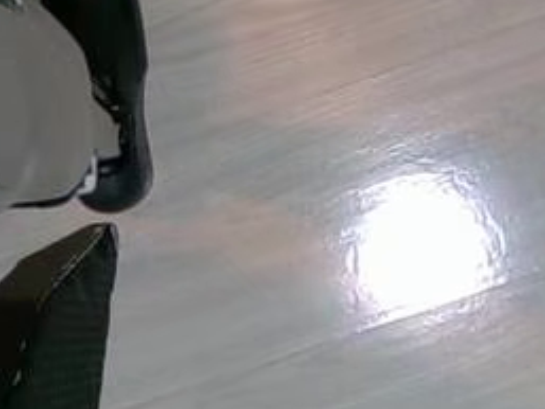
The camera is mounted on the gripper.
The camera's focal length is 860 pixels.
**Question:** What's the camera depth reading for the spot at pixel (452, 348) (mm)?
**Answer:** around 655 millimetres

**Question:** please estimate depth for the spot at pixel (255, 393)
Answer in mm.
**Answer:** around 665 millimetres

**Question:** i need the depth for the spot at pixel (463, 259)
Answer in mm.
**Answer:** around 634 millimetres

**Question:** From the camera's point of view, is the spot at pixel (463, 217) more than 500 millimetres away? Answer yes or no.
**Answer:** yes

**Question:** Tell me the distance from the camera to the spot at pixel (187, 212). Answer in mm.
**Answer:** around 625 millimetres

